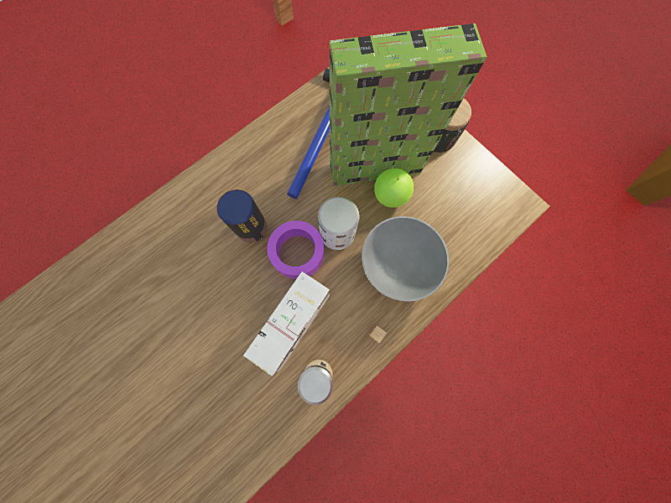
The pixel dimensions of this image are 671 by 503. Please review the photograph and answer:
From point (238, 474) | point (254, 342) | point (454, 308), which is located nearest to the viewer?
point (254, 342)

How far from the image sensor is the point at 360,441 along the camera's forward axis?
126.6 cm

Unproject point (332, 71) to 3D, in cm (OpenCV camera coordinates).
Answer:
(-0.4, -24.1, 42.2)

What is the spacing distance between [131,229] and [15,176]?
1.443 m

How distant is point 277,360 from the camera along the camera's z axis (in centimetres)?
51.2

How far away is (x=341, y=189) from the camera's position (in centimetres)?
69.2

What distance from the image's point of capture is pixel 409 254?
654mm

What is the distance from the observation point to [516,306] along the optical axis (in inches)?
55.37

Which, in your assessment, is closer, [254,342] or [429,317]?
[254,342]

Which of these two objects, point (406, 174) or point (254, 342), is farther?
point (406, 174)

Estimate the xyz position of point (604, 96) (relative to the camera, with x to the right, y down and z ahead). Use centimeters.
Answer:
(143.6, -82.7, 168.4)

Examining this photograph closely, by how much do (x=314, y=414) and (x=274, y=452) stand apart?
94 mm

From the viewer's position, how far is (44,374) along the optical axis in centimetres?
59.1

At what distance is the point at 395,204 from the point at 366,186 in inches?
3.62

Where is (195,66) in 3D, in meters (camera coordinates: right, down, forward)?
(-0.749, -0.993, 1.692)

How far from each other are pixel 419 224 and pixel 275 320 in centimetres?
32.5

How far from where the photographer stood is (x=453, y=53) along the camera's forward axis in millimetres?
403

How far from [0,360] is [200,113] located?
1.377 meters

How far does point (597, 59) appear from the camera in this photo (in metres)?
1.744

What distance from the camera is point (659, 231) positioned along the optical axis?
150.3 cm

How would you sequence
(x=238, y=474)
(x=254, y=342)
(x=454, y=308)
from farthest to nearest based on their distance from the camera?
(x=454, y=308) → (x=238, y=474) → (x=254, y=342)

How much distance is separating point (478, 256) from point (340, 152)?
359mm
